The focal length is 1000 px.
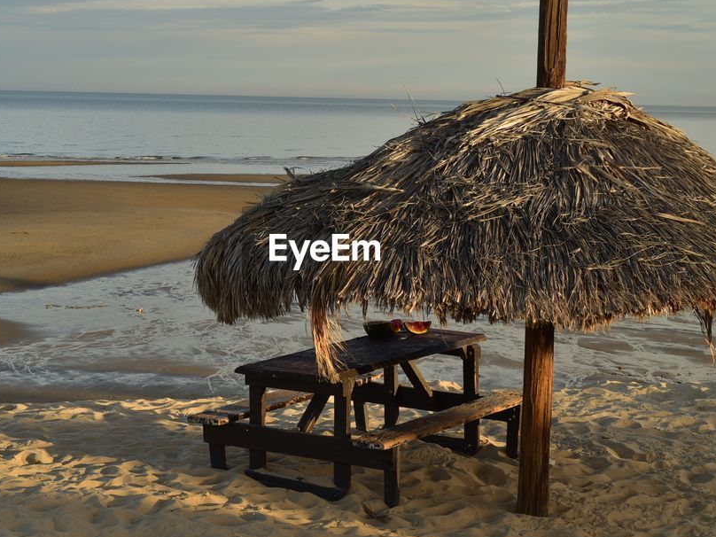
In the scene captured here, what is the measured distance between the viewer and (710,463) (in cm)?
654

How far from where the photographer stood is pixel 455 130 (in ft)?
17.2

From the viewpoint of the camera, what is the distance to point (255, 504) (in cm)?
577

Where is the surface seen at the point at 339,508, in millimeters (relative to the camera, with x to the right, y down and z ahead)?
(-101, 1359, 5738)

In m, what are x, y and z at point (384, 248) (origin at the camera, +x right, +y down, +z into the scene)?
(0.13, -0.10, 4.83)

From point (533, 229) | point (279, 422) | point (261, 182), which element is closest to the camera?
point (533, 229)

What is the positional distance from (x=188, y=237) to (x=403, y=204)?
44.2ft

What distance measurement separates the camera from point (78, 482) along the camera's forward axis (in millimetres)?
6074

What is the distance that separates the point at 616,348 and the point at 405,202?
5.97m

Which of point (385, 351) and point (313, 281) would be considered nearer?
point (313, 281)

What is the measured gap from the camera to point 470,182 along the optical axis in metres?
4.95

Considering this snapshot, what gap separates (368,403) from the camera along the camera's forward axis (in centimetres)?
831

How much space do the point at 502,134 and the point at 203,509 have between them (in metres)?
2.64

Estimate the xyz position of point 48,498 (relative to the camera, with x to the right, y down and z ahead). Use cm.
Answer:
(-175, 130, 580)

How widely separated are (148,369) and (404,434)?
4437mm

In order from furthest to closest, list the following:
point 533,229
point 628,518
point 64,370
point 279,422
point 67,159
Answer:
point 67,159
point 64,370
point 279,422
point 628,518
point 533,229

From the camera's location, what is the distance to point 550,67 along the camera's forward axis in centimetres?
535

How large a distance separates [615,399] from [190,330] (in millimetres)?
4925

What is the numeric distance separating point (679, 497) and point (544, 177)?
7.66 ft

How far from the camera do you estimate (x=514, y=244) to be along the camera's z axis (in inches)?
187

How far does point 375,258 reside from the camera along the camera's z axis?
4.82 m

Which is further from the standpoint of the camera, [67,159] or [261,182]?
[67,159]

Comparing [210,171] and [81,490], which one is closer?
[81,490]
